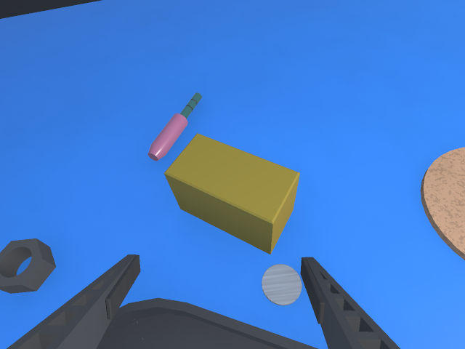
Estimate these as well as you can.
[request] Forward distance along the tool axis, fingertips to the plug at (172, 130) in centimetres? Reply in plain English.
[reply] About 7.1 centimetres.
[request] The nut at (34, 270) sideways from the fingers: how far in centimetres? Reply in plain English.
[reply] Approximately 9.9 centimetres left.
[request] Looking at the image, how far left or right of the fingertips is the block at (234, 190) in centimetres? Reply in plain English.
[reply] Close to 0.8 centimetres right.
